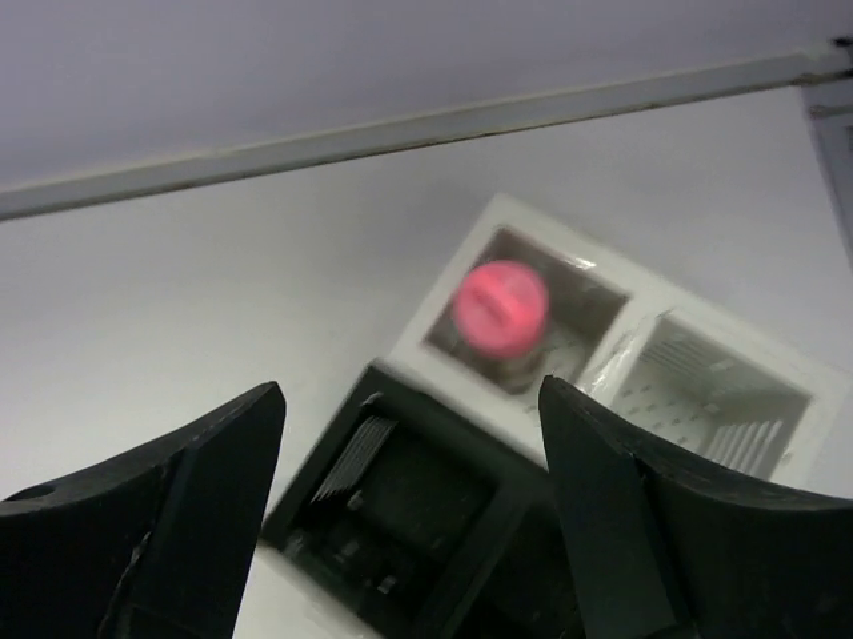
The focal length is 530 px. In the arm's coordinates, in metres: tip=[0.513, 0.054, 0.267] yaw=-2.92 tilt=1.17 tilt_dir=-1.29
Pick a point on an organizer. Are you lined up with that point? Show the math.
Organizer: pixel (691, 373)
Where the gripper would land, going straight down: (454, 425)
Offset right in the picture: about 0.122 m
Offset up in the picture: about 0.028 m
Picture right, in the arm's axes = (cos(yaw), sin(yaw)) = (cos(-2.92), sin(-2.92)) = (-0.976, -0.220)
Picture up, in the arm's axes = (-sin(yaw), cos(yaw)) = (0.220, -0.976)
Move = offset right * picture right + offset up * picture up = 0.122 * (-0.976, -0.220) + 0.028 * (0.220, -0.976) = (-0.113, -0.054) m
Target = tip + move = (0.513, 0.054) + (-0.113, -0.054) = (0.400, 0.000) m
Distance to move = sqrt((-0.113)^2 + (-0.054)^2) = 0.125 m
Lined up (within 0.02 m)? 0.125 >= 0.02, so no
